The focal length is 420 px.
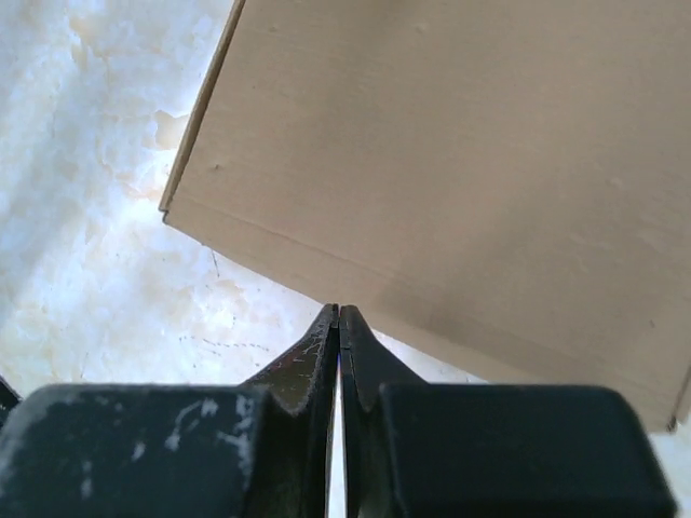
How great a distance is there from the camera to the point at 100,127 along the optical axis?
0.33 metres

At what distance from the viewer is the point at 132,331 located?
1.005 ft

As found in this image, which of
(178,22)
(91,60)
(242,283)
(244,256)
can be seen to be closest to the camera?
(244,256)

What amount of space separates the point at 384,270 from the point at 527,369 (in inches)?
3.15

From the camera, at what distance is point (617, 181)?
18.3 cm

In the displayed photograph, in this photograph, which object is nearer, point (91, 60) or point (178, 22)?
point (178, 22)

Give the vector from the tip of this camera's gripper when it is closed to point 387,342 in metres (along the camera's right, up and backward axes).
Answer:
(0.029, -0.028, -0.106)

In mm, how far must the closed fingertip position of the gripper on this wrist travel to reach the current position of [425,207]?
82

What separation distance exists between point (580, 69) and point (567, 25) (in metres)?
0.02

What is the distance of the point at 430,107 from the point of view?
7.95 inches

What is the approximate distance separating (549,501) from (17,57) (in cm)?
47.8

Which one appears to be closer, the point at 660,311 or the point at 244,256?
the point at 660,311

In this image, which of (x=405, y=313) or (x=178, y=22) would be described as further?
(x=178, y=22)

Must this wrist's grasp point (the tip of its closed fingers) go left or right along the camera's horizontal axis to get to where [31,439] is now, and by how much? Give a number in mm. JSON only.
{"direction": "left", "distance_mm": 20}

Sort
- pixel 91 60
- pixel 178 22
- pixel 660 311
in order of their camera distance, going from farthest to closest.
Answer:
pixel 91 60
pixel 178 22
pixel 660 311

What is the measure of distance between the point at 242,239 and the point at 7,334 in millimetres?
257

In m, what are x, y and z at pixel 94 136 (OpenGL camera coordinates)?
(-0.196, 0.099, -0.328)

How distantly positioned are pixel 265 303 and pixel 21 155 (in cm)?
25.5

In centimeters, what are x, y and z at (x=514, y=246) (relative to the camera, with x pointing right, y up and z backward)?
(7.7, 0.7, -19.3)

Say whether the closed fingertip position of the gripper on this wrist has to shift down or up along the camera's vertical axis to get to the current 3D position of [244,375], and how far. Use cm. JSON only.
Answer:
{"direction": "down", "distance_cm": 5.4}

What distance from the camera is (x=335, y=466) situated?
261 millimetres

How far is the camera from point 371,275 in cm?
20.8

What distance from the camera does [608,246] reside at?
0.604ft

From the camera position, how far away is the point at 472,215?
19.7 cm

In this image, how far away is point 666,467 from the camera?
0.21m

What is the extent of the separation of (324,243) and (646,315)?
14.8cm

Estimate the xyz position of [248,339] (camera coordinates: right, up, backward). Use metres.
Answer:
(-0.064, -0.051, -0.281)
